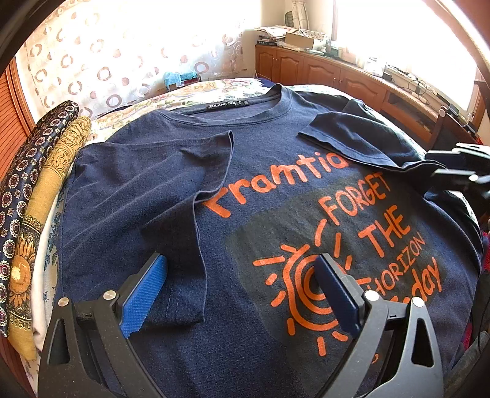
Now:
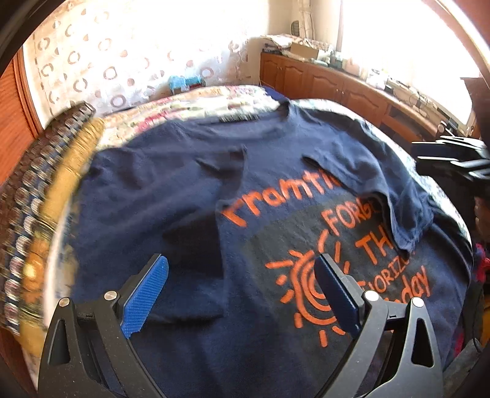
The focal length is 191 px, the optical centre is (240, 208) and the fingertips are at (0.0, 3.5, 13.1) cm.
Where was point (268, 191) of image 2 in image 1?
[256, 178]
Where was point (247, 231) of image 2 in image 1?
[232, 223]
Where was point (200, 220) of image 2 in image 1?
[179, 213]
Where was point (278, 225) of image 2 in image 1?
[269, 216]
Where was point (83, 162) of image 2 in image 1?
[68, 161]
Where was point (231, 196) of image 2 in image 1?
[214, 184]
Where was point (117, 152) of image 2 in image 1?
[101, 148]
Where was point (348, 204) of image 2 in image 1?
[349, 188]
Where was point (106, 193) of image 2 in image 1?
[89, 191]
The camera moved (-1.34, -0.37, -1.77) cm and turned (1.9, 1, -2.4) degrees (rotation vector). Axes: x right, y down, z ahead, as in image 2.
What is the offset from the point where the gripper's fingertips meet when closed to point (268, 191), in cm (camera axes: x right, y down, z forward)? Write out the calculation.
Match in image 1: (256, 178)
Lens distortion: small
Corrected for the turn = (256, 178) rotated by (-1.9, -1, 2.4) degrees = (254, 185)
Parallax in x = 254 - 268 = -14 px
Pixels from centre = 254 - 240 = 14 px
Depth = (focal length * move right - pixels from centre * move ahead) / parallax = (191 * (-1.34) - 14 * (-1.77)) / (-14) = (-255.94 - (-24.78)) / (-14) = -231.16 / (-14) = 16.5 cm
Right of the camera = (x - centre x) * depth / focal length = (268 - 240) * 16.5 / 191 = 2.4 cm
Down from the camera = (y - centre y) * depth / focal length = (191 - 208) * 16.5 / 191 = -1.5 cm
Offset = (right, down, depth) - fingertips = (2.4, -1.5, 16.5) - (0.0, 3.5, 13.1) = (2.4, -5.0, 3.4) cm
Between the fingers? no
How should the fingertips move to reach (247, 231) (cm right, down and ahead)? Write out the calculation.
Match in image 1: (232, 223)
Lens distortion: small
Corrected for the turn = (232, 223) rotated by (-1.9, -1, 2.4) degrees = (228, 229)
Parallax in x = 228 - 247 = -19 px
Pixels from centre = 228 - 240 = -12 px
Depth = (focal length * move right - pixels from centre * move ahead) / parallax = (191 * (-1.34) - (-12) * (-1.77)) / (-19) = (-255.94 - 21.24) / (-19) = -277.18 / (-19) = 14.6 cm
Right of the camera = (x - centre x) * depth / focal length = (247 - 240) * 14.6 / 191 = 0.5 cm
Down from the camera = (y - centre y) * depth / focal length = (231 - 208) * 14.6 / 191 = 1.8 cm
Offset = (right, down, depth) - fingertips = (0.5, 1.8, 14.6) - (0.0, 3.5, 13.1) = (0.5, -1.7, 1.5) cm
Between the fingers? no
